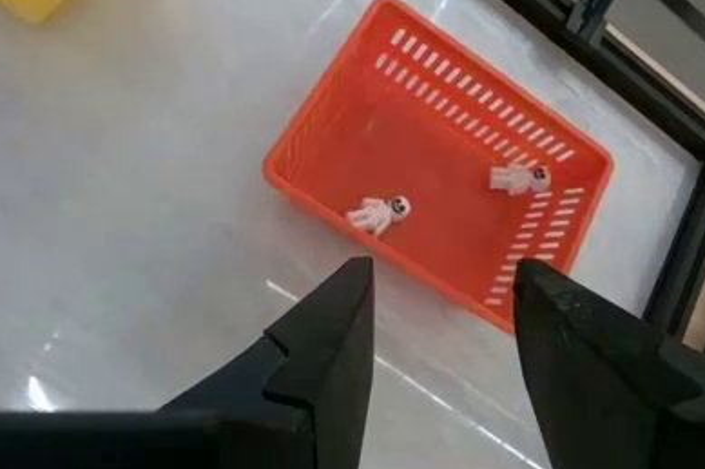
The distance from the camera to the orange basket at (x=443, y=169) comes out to 34.3 cm.
